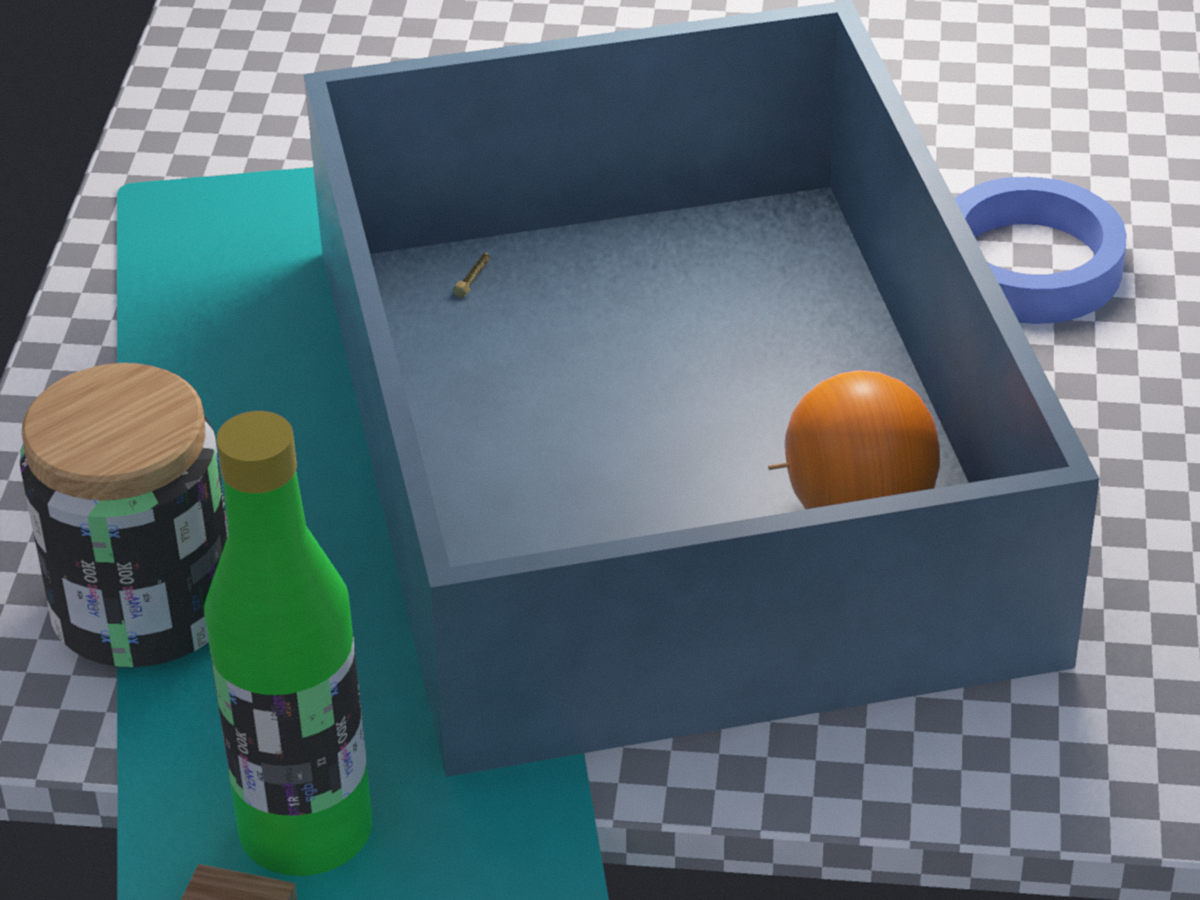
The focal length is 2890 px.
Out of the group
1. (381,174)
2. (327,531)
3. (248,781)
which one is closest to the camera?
(248,781)

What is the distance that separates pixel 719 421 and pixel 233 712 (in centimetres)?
37.2

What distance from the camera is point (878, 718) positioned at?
1.336 meters

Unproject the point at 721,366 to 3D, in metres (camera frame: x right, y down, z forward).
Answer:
(0.064, -0.044, 1.522)

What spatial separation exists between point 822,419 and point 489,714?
22.3 centimetres

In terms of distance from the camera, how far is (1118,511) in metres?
1.438

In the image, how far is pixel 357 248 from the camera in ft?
4.632

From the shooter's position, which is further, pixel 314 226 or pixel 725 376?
pixel 314 226

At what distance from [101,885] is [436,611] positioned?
1.313 meters

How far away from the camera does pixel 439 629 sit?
1.250 metres

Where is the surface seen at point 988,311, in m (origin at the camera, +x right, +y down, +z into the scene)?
(0.184, -0.066, 1.369)

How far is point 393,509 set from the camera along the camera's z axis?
1.374 m

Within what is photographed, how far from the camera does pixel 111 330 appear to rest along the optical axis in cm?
156.1

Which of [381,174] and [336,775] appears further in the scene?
[381,174]

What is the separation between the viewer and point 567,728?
1308 mm

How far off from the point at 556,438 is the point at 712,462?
0.082 meters

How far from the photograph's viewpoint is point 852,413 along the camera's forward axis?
4.509 feet
